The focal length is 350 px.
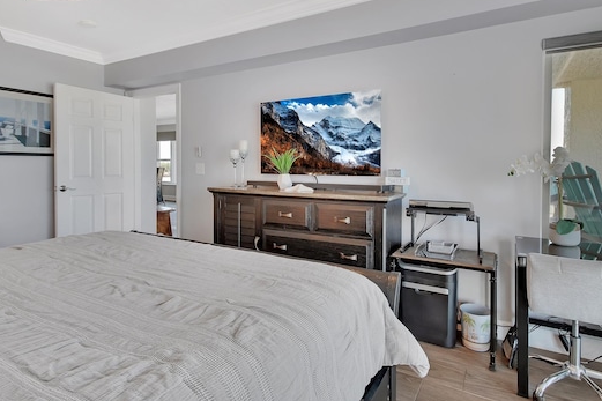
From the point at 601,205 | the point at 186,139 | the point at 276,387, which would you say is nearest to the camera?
the point at 276,387

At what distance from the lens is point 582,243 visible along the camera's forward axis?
6.34ft

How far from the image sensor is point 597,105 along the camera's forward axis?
2128 mm

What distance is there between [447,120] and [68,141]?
3739 mm

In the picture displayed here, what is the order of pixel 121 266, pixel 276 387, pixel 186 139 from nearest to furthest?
pixel 276 387 → pixel 121 266 → pixel 186 139

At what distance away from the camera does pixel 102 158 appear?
163 inches

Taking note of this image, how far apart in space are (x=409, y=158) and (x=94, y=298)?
2315 mm

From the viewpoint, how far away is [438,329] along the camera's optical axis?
237 cm

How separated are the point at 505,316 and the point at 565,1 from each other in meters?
2.08

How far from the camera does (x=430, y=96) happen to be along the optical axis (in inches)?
105

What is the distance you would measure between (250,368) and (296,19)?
2.76 m

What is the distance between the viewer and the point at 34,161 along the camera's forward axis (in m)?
3.80

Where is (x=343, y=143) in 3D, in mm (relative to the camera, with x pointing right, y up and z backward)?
(380, 494, -3041)

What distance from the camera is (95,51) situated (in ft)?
13.5

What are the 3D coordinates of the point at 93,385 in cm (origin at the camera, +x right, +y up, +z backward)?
(-38, -34, -68)

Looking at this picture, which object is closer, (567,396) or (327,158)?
(567,396)

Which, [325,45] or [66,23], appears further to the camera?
[66,23]

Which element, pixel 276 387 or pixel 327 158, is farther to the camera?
pixel 327 158

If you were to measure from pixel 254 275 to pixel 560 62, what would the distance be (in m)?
2.42

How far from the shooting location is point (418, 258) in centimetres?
237

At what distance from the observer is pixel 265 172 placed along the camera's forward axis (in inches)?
139

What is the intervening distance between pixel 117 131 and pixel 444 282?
12.8ft

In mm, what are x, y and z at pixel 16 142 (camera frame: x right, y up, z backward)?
(-2772, 567, -3667)
